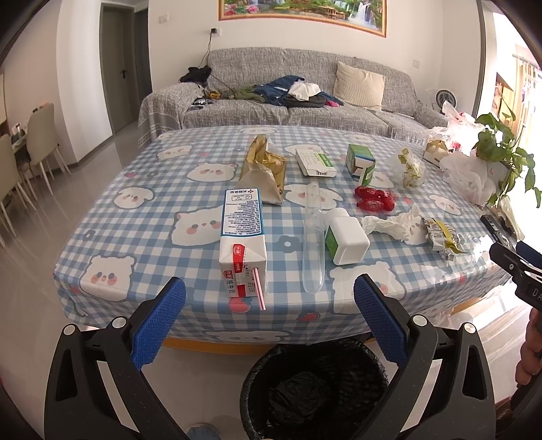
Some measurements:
Operator: In terms of depth, which comes first from the camera: the trash bin at (x=315, y=389) or the table at (x=142, y=237)?
Robot: The table.
Operator: If you stretched a string from the milk carton at (x=241, y=242) straight to pixel (x=217, y=80), how long would it be?
Robot: Roughly 169 cm.
Operator: Could you check which is nearer to the camera, the milk carton at (x=241, y=242) or pixel (x=122, y=322)?
Robot: Pixel (x=122, y=322).
Operator: From this vantage point, how far off is pixel (x=224, y=53)?
Robot: Roughly 127 cm.
Operator: The trash bin at (x=315, y=389) and the table at (x=142, y=237): distance?
Robot: Roughly 53 cm.
Operator: I want to know how far pixel (x=233, y=313) is from the camera.
Robot: Roughly 21 cm.
Operator: depth of pixel (x=149, y=305)
Robot: Roughly 8 cm.
